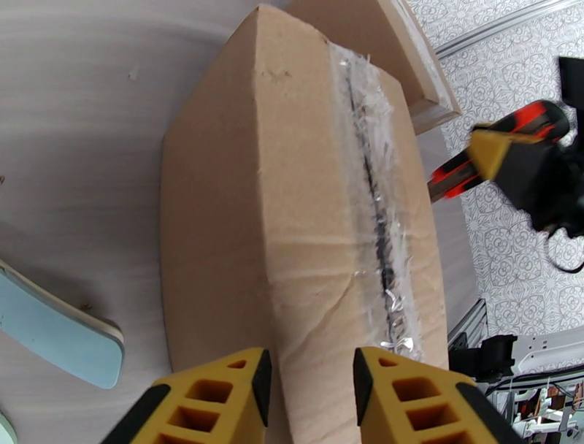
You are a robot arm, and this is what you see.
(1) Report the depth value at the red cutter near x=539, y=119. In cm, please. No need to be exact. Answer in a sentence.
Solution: In camera coordinates, the red cutter near x=539, y=119 has a depth of 18cm.
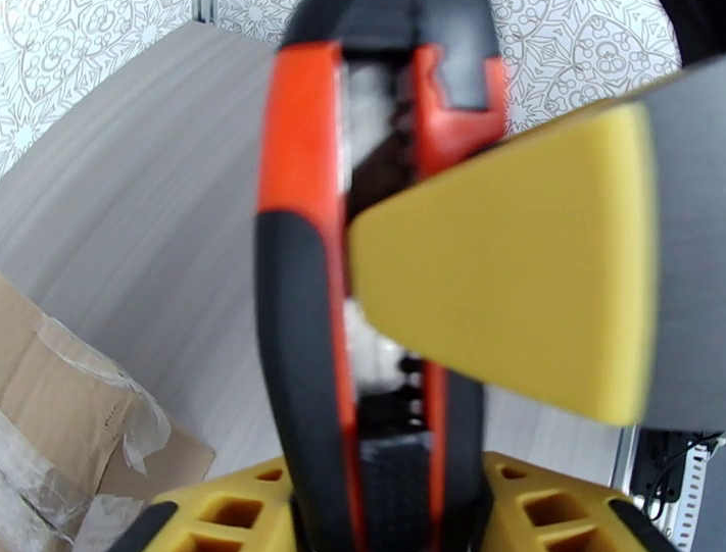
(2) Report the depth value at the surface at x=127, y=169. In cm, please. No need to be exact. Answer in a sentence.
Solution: In camera coordinates, the surface at x=127, y=169 has a depth of 37cm.
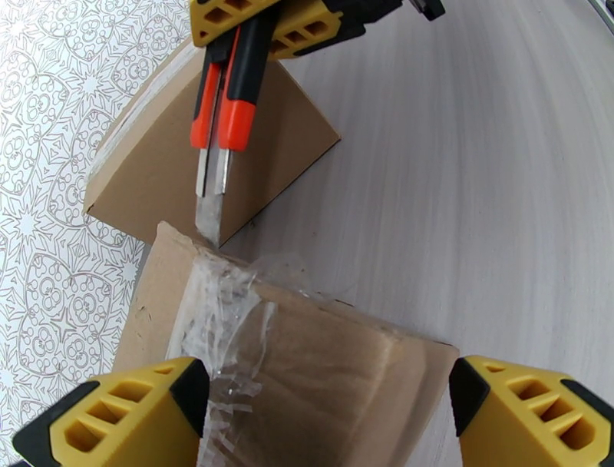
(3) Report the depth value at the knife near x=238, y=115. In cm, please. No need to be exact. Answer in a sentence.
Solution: In camera coordinates, the knife near x=238, y=115 has a depth of 12cm.
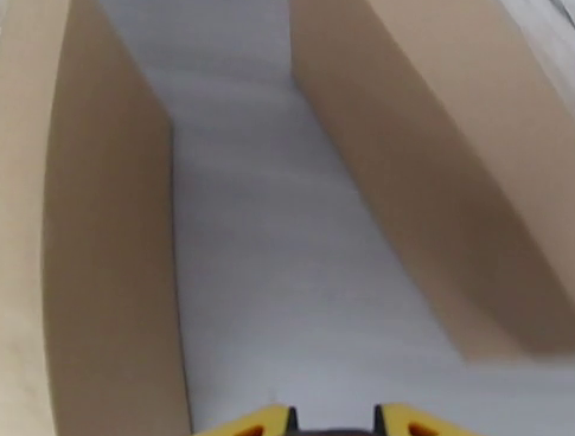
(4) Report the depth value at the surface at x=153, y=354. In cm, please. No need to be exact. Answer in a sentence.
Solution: In camera coordinates, the surface at x=153, y=354 has a depth of 24cm.
